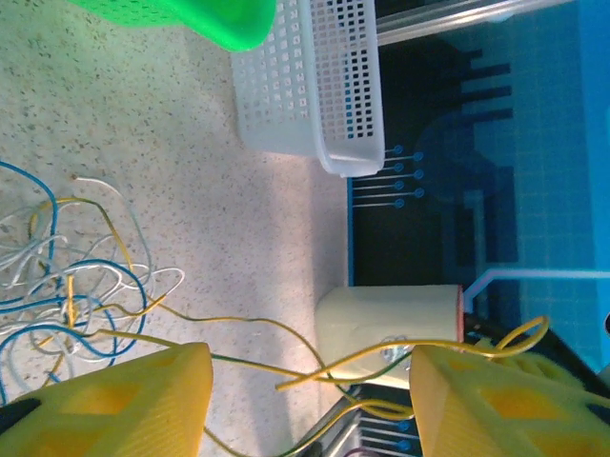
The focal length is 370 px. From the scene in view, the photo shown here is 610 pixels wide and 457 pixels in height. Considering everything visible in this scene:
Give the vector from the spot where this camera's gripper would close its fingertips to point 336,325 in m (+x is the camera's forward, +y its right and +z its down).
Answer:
(0.446, 0.045, 0.107)

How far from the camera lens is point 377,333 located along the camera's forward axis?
0.512m

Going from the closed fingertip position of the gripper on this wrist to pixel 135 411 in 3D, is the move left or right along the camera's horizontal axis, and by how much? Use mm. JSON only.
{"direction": "left", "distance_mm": 29}

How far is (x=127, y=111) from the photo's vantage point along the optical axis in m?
0.261

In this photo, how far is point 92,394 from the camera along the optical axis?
69 millimetres

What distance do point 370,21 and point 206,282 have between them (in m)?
0.424

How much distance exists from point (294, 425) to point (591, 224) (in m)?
0.568

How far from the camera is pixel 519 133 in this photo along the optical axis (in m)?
0.663

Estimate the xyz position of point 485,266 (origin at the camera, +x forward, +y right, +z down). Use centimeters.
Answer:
(66.8, 32.7, 6.9)

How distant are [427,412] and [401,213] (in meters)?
0.682

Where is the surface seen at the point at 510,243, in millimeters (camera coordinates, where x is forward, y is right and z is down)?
(655, 365, 27)

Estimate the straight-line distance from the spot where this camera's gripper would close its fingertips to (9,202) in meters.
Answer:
0.190

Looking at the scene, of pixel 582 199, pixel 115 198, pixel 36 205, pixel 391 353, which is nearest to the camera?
pixel 36 205

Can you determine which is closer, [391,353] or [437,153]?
[391,353]

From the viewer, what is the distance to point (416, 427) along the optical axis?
689mm

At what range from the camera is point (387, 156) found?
2.495 feet

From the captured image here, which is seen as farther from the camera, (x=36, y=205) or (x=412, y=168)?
(x=412, y=168)

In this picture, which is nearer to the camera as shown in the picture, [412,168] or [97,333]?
[97,333]

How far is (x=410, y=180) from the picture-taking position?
2.421ft

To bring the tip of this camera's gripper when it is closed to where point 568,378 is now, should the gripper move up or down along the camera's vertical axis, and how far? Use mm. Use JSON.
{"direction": "down", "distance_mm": 35}

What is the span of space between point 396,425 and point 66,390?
0.757 metres

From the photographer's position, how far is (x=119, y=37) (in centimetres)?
25.7

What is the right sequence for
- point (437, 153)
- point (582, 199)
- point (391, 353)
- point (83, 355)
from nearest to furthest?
point (83, 355)
point (391, 353)
point (582, 199)
point (437, 153)

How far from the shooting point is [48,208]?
209 mm

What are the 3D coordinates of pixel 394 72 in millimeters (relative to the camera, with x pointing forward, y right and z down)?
(771, 186, -324)

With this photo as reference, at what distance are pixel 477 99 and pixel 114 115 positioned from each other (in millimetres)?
660

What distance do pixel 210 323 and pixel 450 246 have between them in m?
0.512
